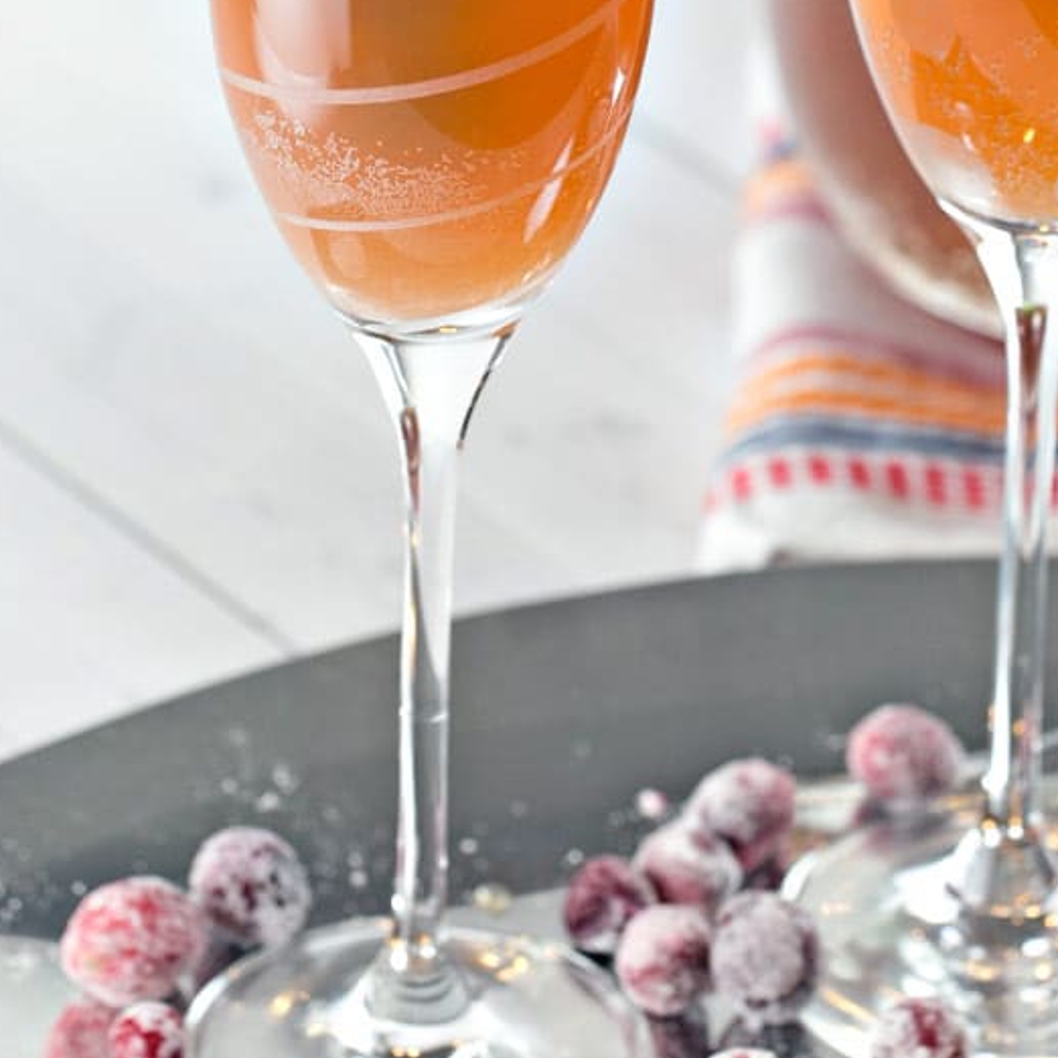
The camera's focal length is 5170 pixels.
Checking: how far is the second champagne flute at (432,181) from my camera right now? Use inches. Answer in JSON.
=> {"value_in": 25.4}
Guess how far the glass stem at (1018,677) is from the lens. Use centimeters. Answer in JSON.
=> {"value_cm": 73.4}
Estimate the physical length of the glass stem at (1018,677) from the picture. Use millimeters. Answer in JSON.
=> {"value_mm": 102}
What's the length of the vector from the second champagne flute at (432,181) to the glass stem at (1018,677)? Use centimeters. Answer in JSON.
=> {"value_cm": 13.7}
